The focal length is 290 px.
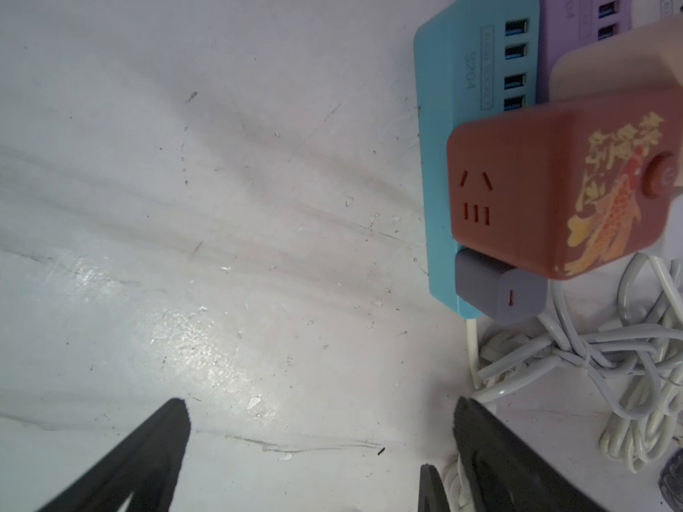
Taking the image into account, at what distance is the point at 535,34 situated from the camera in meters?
0.140

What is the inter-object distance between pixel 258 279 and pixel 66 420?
0.139m

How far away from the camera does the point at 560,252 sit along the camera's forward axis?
10.7 cm

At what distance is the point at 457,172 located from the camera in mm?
141

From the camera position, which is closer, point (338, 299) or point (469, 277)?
point (469, 277)

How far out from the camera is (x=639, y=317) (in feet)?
0.880

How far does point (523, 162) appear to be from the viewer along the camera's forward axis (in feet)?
0.357

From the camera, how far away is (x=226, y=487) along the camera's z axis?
20.6 cm

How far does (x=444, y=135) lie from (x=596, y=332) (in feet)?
0.764

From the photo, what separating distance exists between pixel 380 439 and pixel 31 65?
0.966 ft

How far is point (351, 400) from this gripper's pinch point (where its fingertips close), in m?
0.128

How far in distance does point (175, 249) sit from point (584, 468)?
432 mm

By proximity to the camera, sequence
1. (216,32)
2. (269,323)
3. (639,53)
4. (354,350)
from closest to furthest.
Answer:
(639,53), (216,32), (269,323), (354,350)

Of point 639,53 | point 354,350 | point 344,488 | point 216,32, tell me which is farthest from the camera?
point 344,488

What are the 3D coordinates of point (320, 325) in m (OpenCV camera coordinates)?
(-0.014, 0.043, 0.190)

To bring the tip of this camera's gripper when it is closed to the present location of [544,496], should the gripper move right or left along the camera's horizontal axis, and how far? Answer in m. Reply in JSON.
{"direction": "right", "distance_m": 0.049}

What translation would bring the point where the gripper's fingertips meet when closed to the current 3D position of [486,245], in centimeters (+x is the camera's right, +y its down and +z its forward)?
(7.1, -5.4, 4.0)

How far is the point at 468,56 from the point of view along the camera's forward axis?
0.136 metres

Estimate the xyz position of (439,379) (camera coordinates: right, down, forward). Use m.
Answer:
(0.075, 0.090, 0.229)

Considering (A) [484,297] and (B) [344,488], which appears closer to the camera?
(A) [484,297]

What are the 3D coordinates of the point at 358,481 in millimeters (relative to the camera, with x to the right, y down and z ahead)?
(13, 171, 236)

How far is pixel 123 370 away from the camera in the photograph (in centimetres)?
16.5

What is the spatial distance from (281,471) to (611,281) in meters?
0.299

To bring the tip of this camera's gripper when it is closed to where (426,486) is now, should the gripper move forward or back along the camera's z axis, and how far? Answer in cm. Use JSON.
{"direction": "forward", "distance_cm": 2.1}

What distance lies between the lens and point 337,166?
0.165 meters

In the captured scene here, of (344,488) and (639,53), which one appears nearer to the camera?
(639,53)

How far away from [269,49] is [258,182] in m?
0.062
